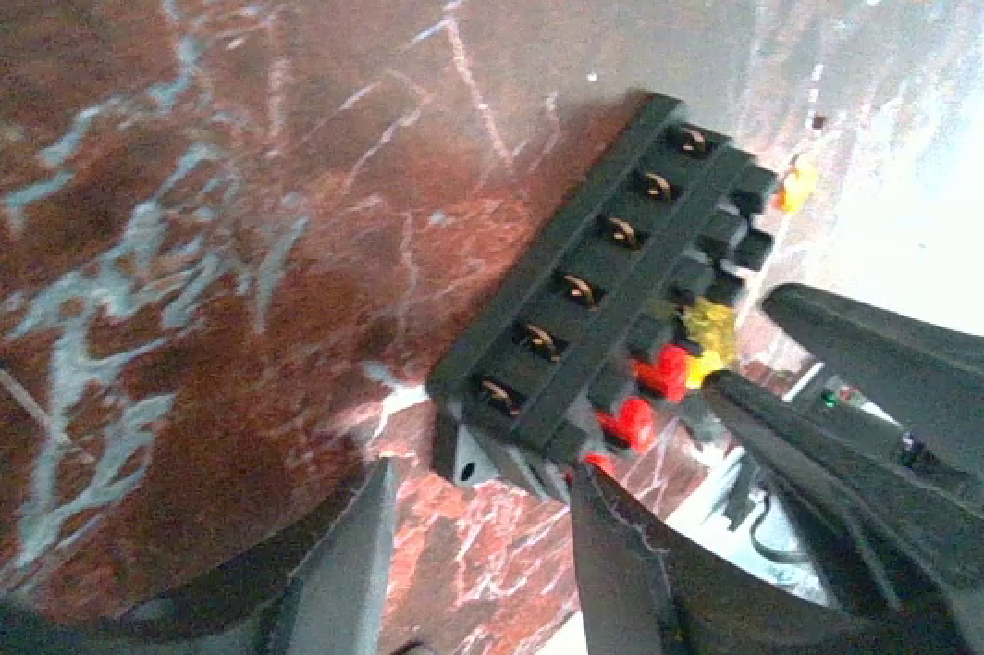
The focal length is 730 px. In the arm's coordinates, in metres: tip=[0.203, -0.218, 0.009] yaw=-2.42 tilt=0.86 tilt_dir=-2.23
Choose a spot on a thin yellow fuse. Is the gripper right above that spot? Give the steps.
Thin yellow fuse: at (711, 321)
Spot straight below the gripper: (408, 434)
Error right in the picture ≈ 0.062 m
Error up in the picture ≈ 0.013 m
Picture right, in the arm's axes = (cos(yaw), sin(yaw)) = (cos(-2.42), sin(-2.42)) = (-0.751, -0.661)
Picture up, in the arm's axes = (-sin(yaw), cos(yaw)) = (0.661, -0.751)
Move = error right × picture right + error up × picture up = 0.062 × (-0.751, -0.661) + 0.013 × (0.661, -0.751) = (-0.038, -0.051) m
Target = tip + move = (0.203, -0.218) + (-0.038, -0.051) = (0.165, -0.269) m
Distance to move = √((-0.038)² + (-0.051)²) = 0.064 m
Lined up (within 0.02 m)? 0.064 ≥ 0.02, so no
